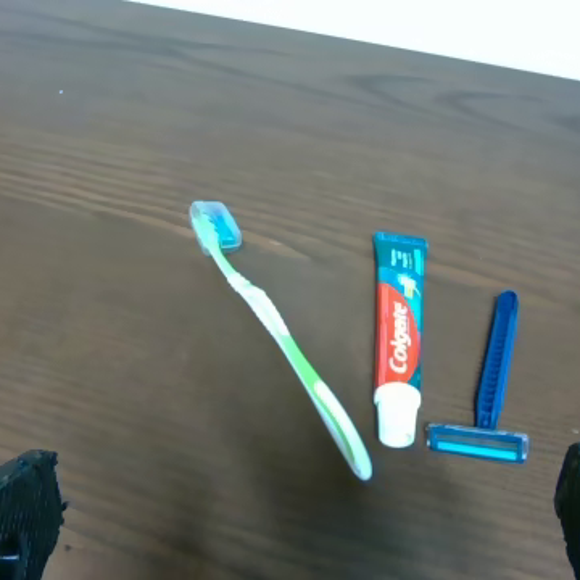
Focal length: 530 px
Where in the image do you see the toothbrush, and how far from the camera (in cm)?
(281, 340), 27cm
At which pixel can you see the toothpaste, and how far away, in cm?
(400, 337), 26cm
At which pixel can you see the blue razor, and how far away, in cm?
(492, 374), 27cm
